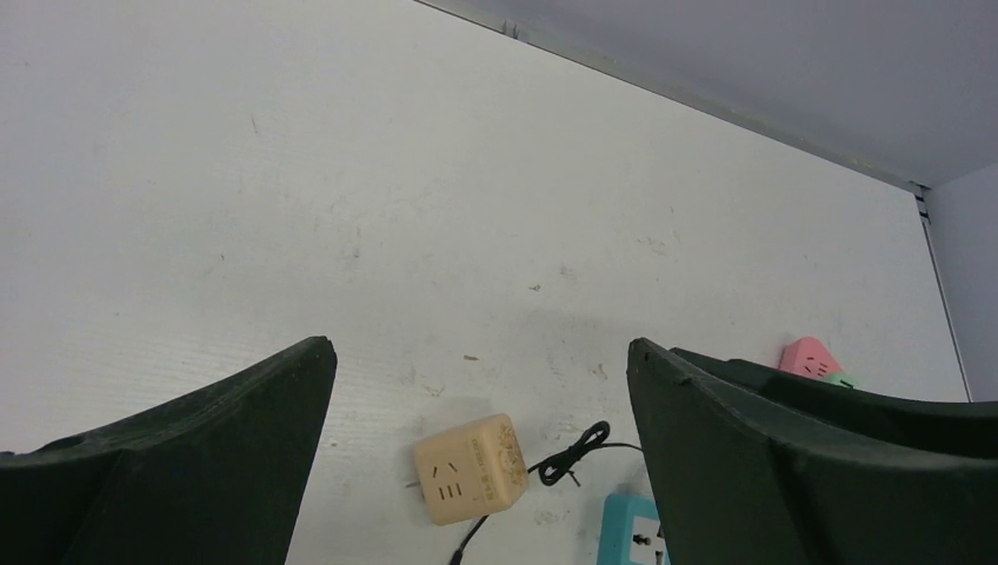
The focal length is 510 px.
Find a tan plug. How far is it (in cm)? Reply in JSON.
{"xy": [468, 459], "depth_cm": 32.7}
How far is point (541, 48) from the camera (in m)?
0.58
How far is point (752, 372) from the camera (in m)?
0.24
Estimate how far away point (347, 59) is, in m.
0.46
